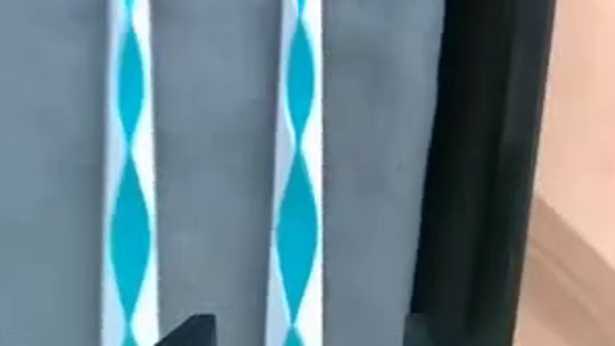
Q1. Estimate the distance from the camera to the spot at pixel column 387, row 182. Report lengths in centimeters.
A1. about 14.1 centimeters

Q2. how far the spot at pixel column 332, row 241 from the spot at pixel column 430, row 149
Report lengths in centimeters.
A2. about 2.8 centimeters

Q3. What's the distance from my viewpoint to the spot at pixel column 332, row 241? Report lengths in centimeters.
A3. about 14.2 centimeters

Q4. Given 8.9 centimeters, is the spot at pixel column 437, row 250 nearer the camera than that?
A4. no

